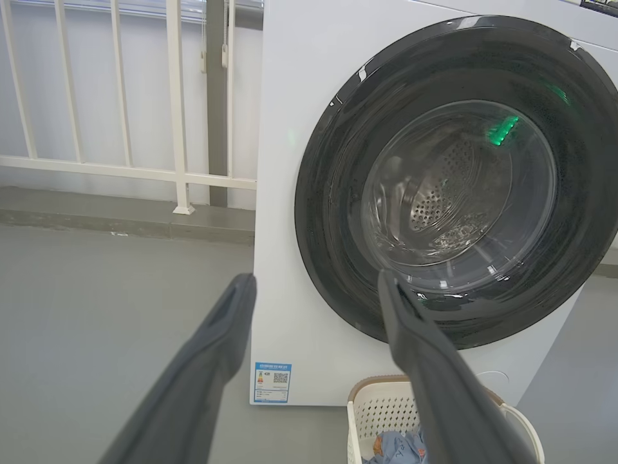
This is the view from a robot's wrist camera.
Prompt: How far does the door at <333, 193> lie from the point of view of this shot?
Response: 41.7 cm

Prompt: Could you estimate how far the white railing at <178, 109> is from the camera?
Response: 102.6 cm

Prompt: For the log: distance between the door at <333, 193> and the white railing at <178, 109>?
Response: 82.9 cm

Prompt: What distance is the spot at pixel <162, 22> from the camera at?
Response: 97.7 cm

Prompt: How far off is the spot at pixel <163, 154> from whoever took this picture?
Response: 116.0 cm

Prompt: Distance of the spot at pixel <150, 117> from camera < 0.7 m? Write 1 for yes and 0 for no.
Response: 0

